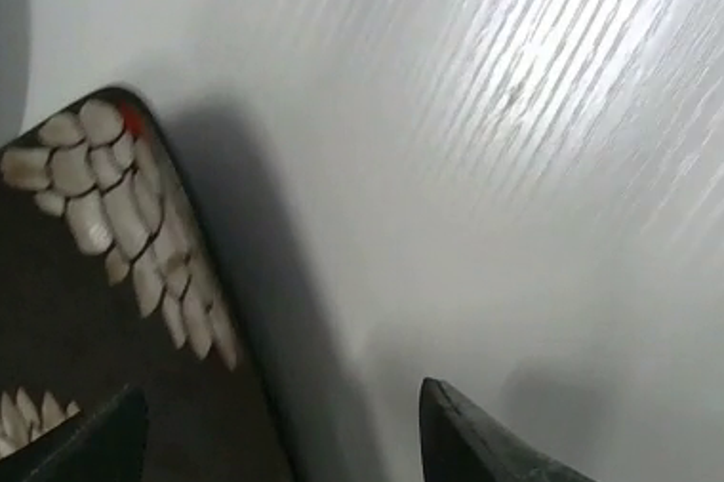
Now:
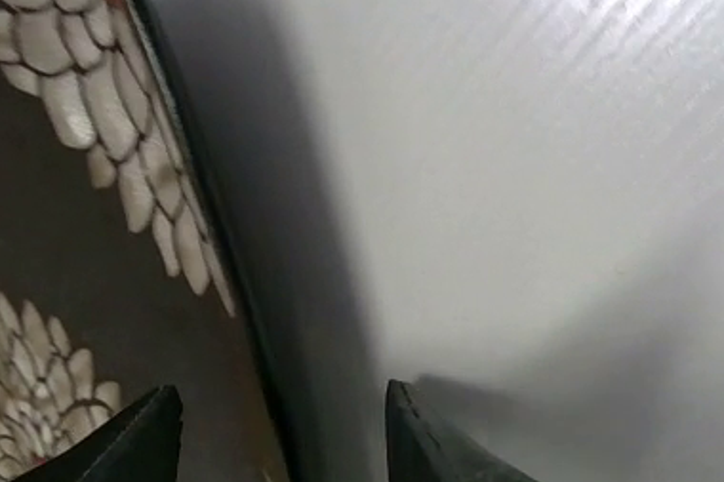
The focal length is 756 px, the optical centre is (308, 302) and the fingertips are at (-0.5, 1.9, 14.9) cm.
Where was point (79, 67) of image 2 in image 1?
[101, 188]
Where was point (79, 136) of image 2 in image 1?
[97, 243]
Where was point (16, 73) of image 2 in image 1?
[45, 199]
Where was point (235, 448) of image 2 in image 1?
out of view
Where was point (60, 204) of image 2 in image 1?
[76, 304]
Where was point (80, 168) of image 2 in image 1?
[98, 270]
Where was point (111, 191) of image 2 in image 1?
[125, 285]
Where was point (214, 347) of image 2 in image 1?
[219, 406]
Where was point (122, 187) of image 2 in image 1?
[135, 280]
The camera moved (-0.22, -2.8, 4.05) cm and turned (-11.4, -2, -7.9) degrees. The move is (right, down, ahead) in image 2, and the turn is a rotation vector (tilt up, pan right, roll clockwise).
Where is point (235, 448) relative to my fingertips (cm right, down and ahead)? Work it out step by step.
Match in image 1: out of view, so can't triangulate
Depth ≈ 17.2 cm
Right of the camera = (x - centre x) × depth / focal length = (235 - 308) × 17.2 / 756 = -1.7 cm
Down from the camera = (y - centre y) × depth / focal length = (448 - 302) × 17.2 / 756 = 3.3 cm
From the fingertips = (right, down, depth) - fingertips = (-1.7, 3.3, 17.2) - (-0.5, 1.9, 14.9) = (-1.2, 1.4, 2.3) cm
Would closing now pinch that exact spot? no
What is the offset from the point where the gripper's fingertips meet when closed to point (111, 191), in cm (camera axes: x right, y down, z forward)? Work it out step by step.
Match in image 1: (125, 285)
Lens distortion: small
Without the rotation = (125, 285) rotated by (11.4, 2, 7.9) degrees = (163, 109)
Parallax in y = 109 - 191 = -82 px
Pixels from centre = 109 - 302 = -193 px
Depth = (focal length × move down - pixels from centre × move ahead) / parallax = (756 × (-2.8) - (-193) × 4.05) / (-82) = (-2116.8 - (-781.65)) / (-82) = -1335.15 / (-82) = 16.3 cm
Right of the camera = (x - centre x) × depth / focal length = (111 - 308) × 16.3 / 756 = -4.2 cm
Down from the camera = (y - centre y) × depth / focal length = (191 - 302) × 16.3 / 756 = -2.4 cm
From the fingertips = (right, down, depth) - fingertips = (-4.2, -2.4, 16.3) - (-0.5, 1.9, 14.9) = (-3.7, -4.3, 1.4) cm
Would closing now pinch that exact spot? no
